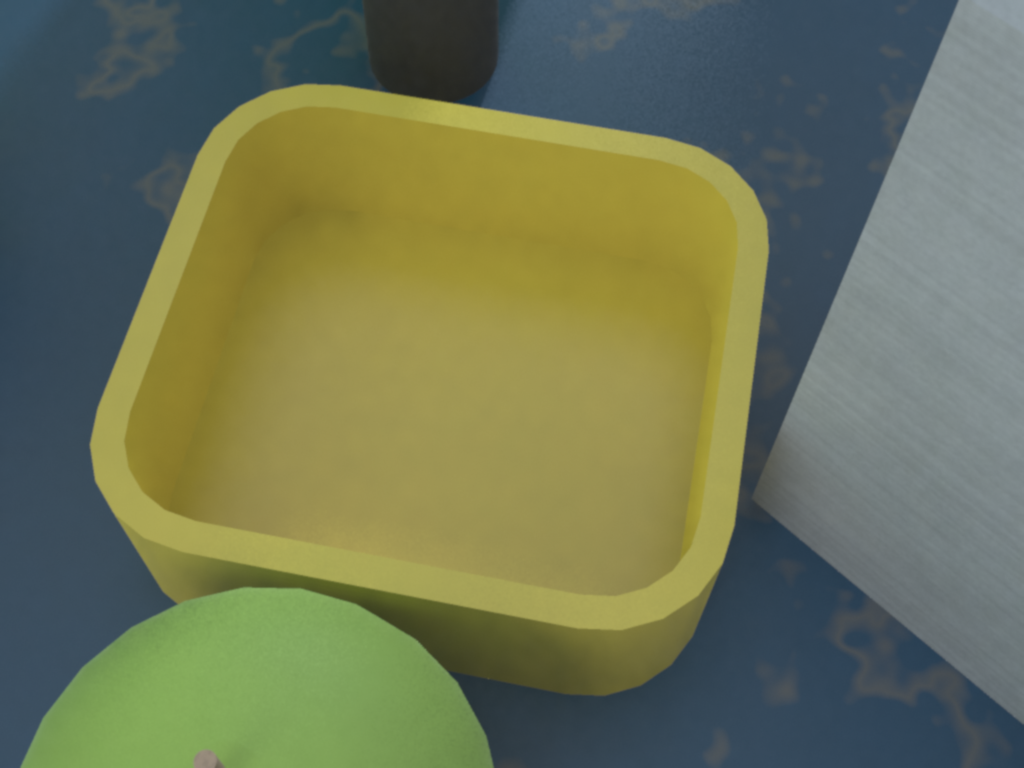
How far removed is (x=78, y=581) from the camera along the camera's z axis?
0.225 metres

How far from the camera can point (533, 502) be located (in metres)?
0.230

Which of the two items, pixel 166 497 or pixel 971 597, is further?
pixel 166 497

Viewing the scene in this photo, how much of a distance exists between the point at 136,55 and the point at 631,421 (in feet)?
0.440

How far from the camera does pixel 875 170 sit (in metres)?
0.269

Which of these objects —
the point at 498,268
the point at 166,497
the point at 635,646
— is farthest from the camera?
the point at 498,268

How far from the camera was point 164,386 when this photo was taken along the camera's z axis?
0.217 metres

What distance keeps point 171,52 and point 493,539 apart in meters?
0.132

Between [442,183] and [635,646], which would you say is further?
[442,183]

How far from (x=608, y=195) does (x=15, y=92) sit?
12.9 centimetres

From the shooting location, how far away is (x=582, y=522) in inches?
8.98

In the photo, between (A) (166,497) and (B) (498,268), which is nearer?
(A) (166,497)

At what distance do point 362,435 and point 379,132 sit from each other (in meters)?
0.054

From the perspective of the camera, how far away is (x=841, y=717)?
215mm

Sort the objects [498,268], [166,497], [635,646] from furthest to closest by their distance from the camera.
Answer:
1. [498,268]
2. [166,497]
3. [635,646]

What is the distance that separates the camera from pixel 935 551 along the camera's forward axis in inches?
7.88

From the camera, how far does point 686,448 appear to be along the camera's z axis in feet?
0.772

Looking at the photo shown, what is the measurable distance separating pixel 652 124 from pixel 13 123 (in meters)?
0.131

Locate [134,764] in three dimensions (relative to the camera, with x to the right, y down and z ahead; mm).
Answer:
(-44, 44, 154)

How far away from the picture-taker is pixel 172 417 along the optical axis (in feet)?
0.732

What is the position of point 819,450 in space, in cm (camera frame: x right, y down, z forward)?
(4.8, 1.0, 20.6)

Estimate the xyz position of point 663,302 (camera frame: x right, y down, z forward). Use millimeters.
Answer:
(28, -15, 250)

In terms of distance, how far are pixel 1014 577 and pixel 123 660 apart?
122 mm
